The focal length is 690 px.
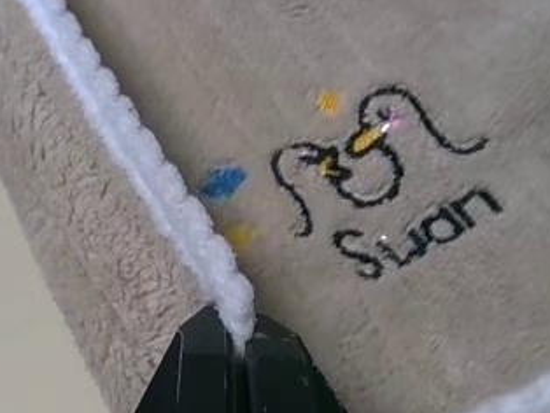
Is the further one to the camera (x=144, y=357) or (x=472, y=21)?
(x=472, y=21)

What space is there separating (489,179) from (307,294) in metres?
0.051

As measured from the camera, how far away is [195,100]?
19.3 cm

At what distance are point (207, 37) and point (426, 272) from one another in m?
0.094

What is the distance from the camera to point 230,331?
12.1 centimetres

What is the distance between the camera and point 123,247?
15.1cm

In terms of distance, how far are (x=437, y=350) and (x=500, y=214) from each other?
3.7 centimetres

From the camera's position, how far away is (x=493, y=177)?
0.173 meters

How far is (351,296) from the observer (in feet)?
0.528

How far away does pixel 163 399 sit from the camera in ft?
0.329

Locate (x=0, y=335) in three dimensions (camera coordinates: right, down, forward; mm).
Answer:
(-71, 33, 169)

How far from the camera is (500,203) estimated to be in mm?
169

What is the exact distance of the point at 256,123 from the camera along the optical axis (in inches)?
7.41

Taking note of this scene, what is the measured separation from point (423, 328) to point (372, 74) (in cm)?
6.9

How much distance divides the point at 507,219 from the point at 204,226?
7.1 cm

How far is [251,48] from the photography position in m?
0.196

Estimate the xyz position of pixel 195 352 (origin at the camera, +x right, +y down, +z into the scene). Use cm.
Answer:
(-1.3, 2.4, 11.0)

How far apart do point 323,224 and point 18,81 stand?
87 mm

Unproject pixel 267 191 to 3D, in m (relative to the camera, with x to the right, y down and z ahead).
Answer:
(-0.002, -0.004, 0.186)
